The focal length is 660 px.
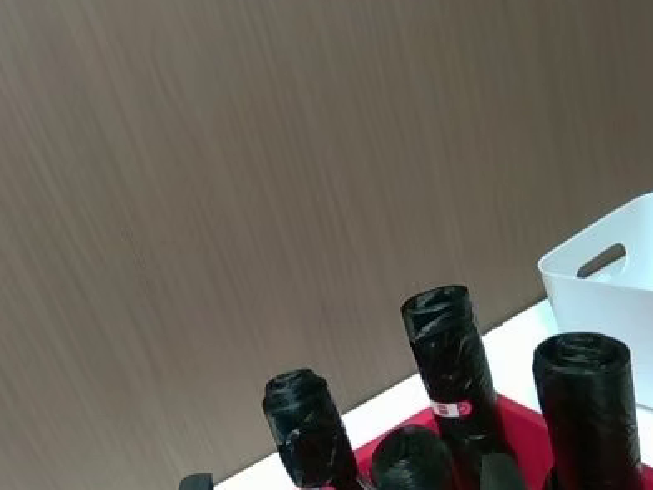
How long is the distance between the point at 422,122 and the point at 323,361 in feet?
0.821

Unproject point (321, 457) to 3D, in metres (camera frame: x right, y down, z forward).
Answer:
(-0.003, 0.126, 0.383)

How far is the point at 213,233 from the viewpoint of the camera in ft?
1.838

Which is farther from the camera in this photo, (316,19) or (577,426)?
(316,19)

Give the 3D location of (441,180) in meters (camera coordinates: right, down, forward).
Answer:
(0.114, -0.064, 0.658)

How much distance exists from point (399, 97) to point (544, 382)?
1.187ft

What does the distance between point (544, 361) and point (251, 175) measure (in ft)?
1.042

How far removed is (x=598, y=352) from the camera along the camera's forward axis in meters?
0.327

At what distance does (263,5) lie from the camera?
1.812 ft

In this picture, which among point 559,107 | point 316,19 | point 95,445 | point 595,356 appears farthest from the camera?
point 559,107

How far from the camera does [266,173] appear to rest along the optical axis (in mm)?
575

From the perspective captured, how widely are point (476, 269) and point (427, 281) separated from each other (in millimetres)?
63

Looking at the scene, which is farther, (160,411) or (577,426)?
(160,411)

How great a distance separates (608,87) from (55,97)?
0.582 metres

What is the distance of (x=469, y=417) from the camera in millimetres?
438

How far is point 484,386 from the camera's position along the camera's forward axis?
0.440 m

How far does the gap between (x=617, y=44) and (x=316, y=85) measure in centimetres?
37.6

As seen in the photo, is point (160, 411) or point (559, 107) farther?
point (559, 107)

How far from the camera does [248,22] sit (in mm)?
548

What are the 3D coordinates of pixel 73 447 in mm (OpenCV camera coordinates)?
(-209, 167, 530)

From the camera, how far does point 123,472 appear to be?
0.552m

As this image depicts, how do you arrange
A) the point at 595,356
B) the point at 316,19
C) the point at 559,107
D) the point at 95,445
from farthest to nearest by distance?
the point at 559,107 → the point at 316,19 → the point at 95,445 → the point at 595,356

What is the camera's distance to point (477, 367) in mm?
433
